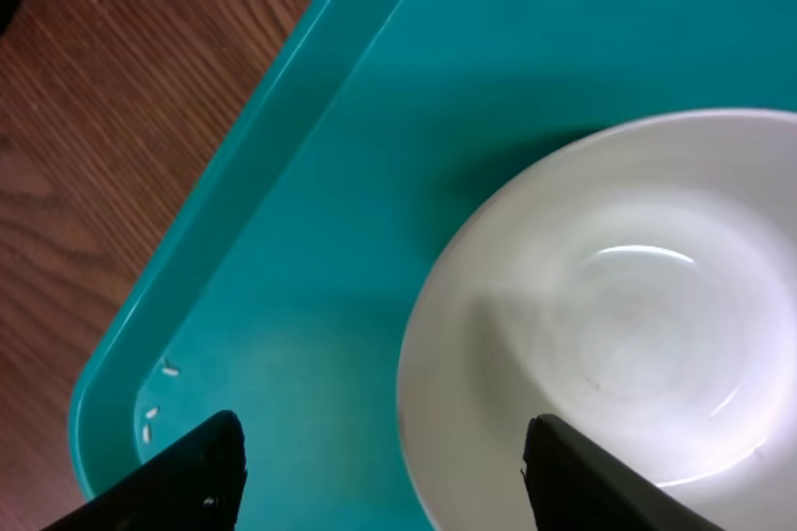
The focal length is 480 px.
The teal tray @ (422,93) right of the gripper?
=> yes
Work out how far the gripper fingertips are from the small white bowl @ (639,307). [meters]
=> about 0.084 meters
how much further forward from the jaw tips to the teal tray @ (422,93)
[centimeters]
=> about 8.0 centimeters
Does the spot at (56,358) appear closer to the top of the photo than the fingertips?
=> yes
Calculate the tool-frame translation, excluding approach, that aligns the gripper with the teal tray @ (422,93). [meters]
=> 0.011 meters right, 0.058 meters up
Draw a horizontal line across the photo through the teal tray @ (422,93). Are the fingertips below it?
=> yes
